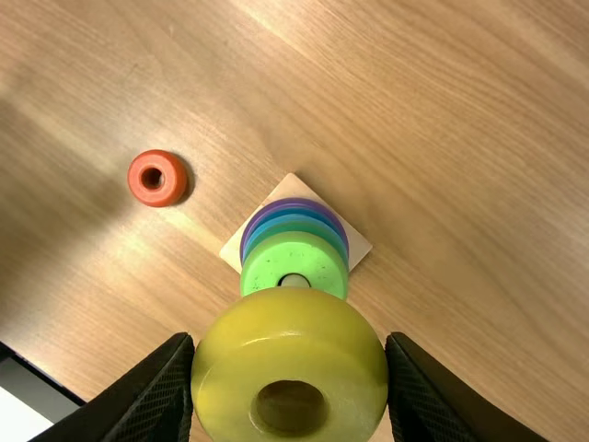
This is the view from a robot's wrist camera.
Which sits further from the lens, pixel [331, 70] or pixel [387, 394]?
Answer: That's pixel [331, 70].
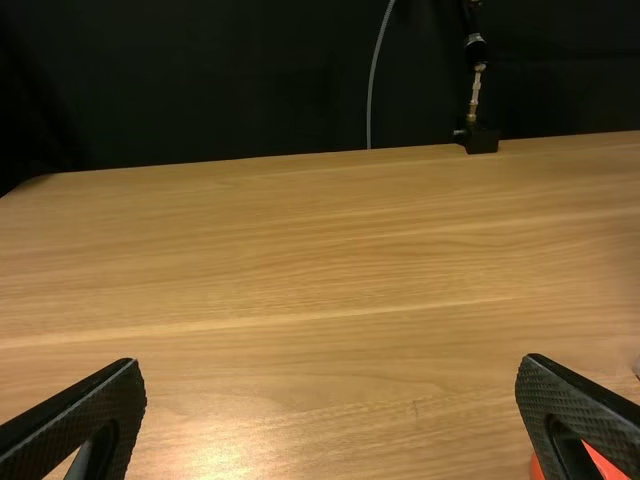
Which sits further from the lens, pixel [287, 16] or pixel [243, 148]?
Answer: That's pixel [243, 148].
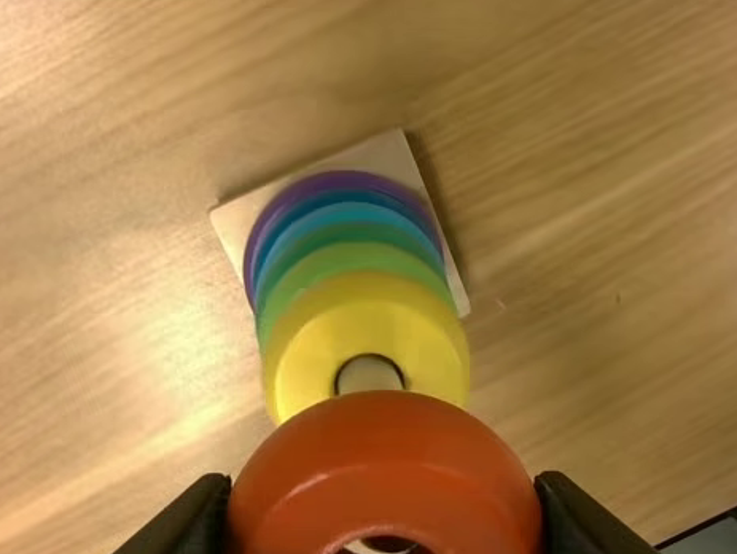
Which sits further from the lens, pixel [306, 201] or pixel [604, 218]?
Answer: That's pixel [604, 218].
